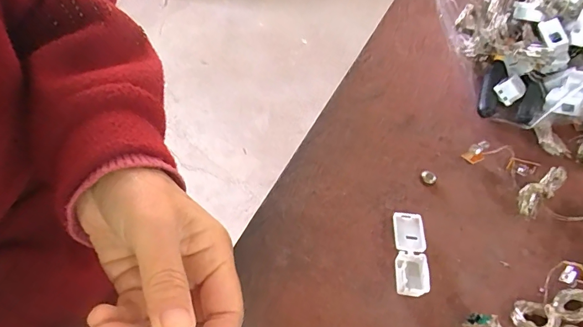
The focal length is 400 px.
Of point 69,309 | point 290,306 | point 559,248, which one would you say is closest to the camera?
point 290,306

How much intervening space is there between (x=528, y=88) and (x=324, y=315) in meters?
0.25

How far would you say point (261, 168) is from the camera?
1.17m

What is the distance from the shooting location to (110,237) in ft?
0.77

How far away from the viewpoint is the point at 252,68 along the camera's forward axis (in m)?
1.34

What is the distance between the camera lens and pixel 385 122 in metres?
0.34

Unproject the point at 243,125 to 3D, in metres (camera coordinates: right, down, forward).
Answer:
(-0.148, -0.119, 1.233)

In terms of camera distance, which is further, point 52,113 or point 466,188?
point 466,188

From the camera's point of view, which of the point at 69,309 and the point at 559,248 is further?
the point at 69,309

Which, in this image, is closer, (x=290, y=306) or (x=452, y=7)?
(x=290, y=306)

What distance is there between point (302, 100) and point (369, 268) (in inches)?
41.27

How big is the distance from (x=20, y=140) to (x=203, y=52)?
1154 mm

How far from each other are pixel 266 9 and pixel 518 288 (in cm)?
143.7

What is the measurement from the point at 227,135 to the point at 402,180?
3.119 ft

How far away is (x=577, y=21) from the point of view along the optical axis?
31.3cm

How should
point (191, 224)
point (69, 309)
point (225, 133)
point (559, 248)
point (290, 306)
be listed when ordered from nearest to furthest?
point (191, 224)
point (290, 306)
point (559, 248)
point (69, 309)
point (225, 133)

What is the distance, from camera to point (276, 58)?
137.2 centimetres

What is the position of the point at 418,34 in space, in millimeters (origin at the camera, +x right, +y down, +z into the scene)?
(124, -127, 390)

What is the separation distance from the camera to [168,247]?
19.8 centimetres

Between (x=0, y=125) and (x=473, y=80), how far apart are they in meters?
0.37

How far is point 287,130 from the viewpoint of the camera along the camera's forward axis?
4.054 ft

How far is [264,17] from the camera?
1.46m

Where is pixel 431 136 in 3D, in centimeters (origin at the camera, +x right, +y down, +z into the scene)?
(11.8, -2.2, 33.3)
